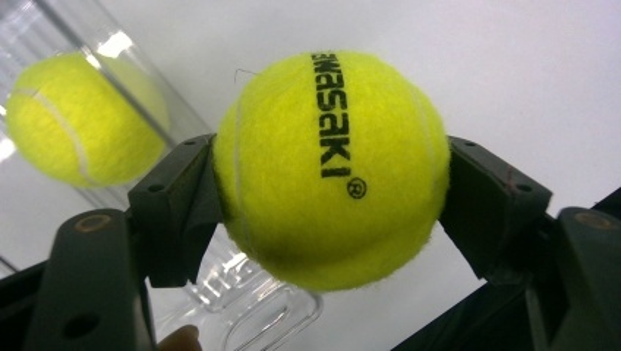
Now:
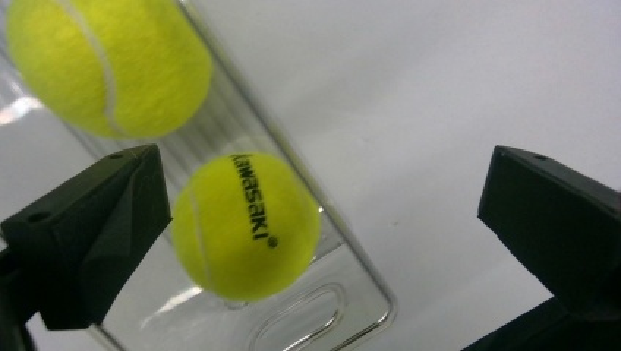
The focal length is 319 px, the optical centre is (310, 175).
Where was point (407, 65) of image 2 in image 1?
hidden
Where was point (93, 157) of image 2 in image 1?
[80, 196]
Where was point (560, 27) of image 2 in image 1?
[455, 58]
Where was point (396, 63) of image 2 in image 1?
hidden
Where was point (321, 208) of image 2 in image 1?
hidden
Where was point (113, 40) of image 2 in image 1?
[80, 122]
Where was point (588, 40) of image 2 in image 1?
[479, 67]
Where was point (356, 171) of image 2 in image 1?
hidden
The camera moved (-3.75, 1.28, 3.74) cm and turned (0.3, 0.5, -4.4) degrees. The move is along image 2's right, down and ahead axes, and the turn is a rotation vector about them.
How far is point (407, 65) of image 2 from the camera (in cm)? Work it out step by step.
In image 1: hidden, so can't triangulate
Estimated depth ~ 17.2 cm
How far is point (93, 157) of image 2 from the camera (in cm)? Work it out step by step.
In image 1: (80, 196)
Lens distortion: small
Corrected for the turn = (80, 196) rotated by (-0.3, -0.5, 4.4) degrees = (75, 180)
Shift in y = 180 - 157 = 23 px
Pixels from centre = 180 - 175 = 5 px
Depth = (focal length * move down - pixels from centre * move ahead) / shift = (319 * 1.28 - 5 * 3.74) / 23 = (408.32 - 18.7) / 23 = 389.62 / 23 = 16.9 cm
